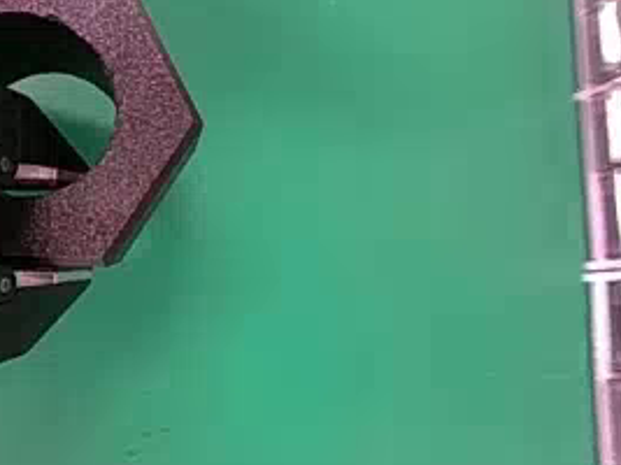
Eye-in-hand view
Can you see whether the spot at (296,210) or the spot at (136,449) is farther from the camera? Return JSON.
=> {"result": "spot at (296,210)"}
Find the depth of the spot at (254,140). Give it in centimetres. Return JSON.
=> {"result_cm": 27.5}
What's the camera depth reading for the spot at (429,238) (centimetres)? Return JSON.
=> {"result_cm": 33.9}
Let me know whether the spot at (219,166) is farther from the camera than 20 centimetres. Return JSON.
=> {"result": true}
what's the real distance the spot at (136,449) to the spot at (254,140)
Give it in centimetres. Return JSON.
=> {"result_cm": 16.3}
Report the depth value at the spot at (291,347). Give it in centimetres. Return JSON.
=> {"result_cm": 26.9}
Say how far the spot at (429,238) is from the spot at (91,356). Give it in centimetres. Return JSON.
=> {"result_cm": 22.0}
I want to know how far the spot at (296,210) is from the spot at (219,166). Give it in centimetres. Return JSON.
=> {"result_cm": 5.0}
